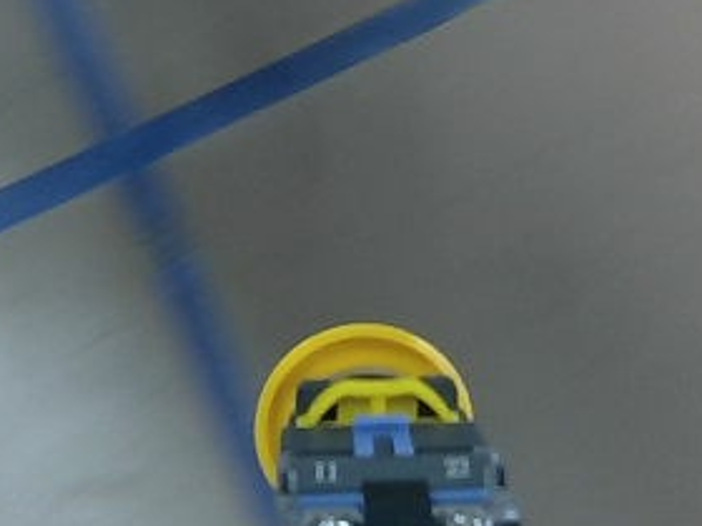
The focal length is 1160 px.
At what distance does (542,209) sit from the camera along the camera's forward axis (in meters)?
0.325

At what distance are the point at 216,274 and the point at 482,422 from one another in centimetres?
8.5

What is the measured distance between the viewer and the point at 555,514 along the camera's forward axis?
33.3 cm

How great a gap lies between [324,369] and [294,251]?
106 mm

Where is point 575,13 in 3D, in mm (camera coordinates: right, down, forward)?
(62, -69, 322)

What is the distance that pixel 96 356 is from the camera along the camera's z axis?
0.304 meters

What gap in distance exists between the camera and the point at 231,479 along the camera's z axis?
31.4cm

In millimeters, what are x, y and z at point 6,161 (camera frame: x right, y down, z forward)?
(-89, -26, 296)

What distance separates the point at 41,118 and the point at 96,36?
0.085 ft

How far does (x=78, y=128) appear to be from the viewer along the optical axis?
0.298 meters

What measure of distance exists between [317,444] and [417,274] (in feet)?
0.509

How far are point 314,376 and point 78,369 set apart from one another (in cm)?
11.6

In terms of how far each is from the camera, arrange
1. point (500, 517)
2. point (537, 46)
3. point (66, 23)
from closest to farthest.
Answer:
point (500, 517) → point (66, 23) → point (537, 46)

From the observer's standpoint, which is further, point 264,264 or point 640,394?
point 640,394

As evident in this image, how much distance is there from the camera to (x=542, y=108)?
12.69 inches

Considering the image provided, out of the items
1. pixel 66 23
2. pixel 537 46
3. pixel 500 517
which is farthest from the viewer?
pixel 537 46

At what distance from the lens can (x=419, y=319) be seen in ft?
1.052

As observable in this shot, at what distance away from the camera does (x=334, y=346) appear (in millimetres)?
211

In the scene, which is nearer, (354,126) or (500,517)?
(500,517)

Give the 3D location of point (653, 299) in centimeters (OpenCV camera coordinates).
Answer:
(8.5, 1.0, 33.3)

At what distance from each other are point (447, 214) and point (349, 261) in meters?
0.030

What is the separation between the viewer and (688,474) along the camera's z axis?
1.114 feet
